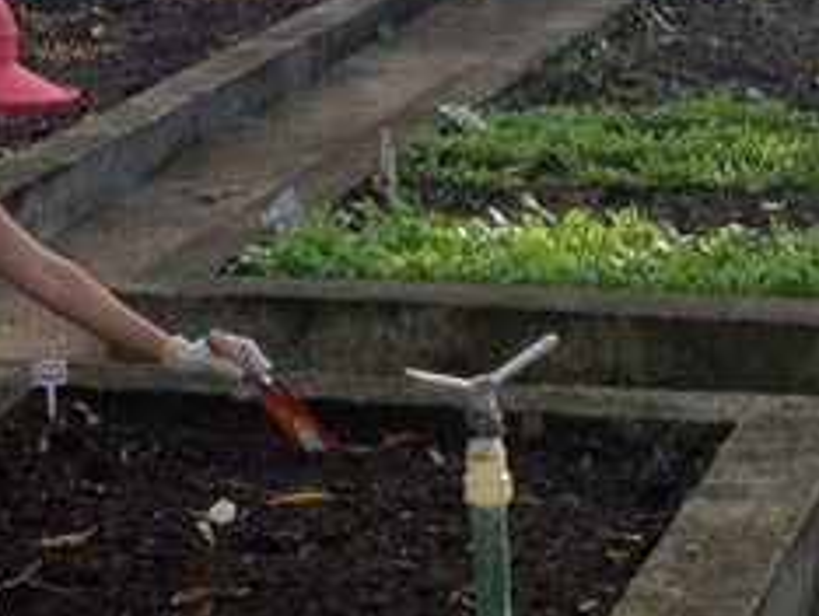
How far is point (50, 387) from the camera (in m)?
6.45
